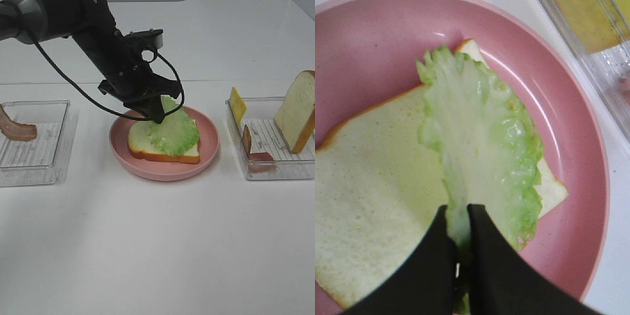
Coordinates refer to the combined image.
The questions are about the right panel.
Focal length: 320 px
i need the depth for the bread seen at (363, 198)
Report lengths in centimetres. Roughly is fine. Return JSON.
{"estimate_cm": 15}
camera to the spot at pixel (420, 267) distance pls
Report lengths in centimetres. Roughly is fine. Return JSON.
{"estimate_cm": 8}
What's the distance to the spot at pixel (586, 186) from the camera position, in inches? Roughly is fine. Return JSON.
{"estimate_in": 8}
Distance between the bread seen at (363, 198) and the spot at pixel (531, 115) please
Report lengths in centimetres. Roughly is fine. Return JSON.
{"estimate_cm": 11}
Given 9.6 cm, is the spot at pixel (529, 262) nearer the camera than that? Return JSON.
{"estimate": false}
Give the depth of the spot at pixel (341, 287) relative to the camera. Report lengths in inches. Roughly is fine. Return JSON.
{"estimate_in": 6}
